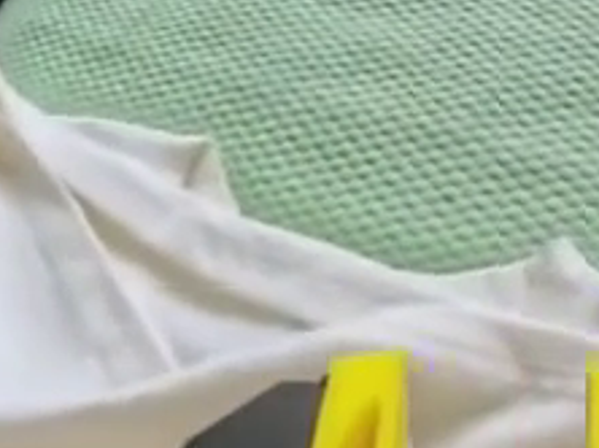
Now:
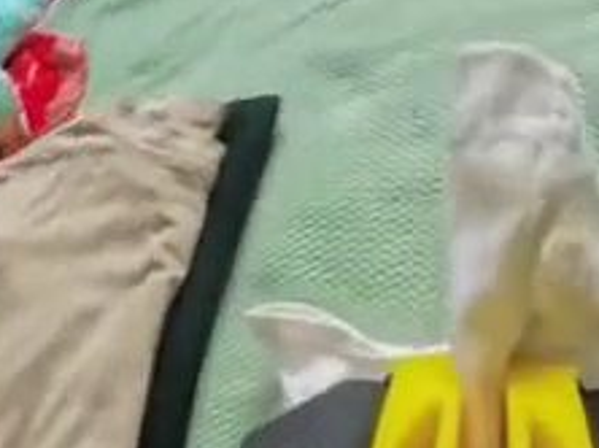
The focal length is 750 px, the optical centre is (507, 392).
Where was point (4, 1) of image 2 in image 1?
out of view
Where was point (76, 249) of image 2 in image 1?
out of view
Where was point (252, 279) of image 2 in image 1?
out of view
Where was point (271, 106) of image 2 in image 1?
out of view
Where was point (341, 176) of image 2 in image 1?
out of view
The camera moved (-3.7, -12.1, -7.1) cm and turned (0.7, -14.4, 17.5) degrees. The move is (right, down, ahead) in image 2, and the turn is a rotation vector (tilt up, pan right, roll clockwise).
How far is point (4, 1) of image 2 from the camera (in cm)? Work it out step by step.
Same point in image 1: out of view, so can't triangulate
Depth ~ 69.2 cm
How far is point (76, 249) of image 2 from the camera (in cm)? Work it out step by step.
Same point in image 1: out of view, so can't triangulate
Depth ~ 46.9 cm
